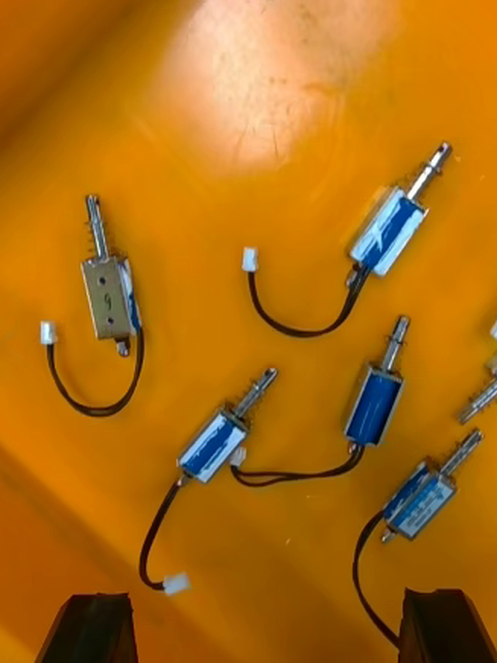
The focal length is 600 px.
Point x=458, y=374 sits 23.7 cm from the camera.
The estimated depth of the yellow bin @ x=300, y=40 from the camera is 21.0 cm.
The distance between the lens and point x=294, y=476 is 25.1 cm.
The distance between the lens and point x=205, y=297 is 23.4 cm.
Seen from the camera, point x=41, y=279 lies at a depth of 23.5 cm.
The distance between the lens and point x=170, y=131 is 21.9 cm.
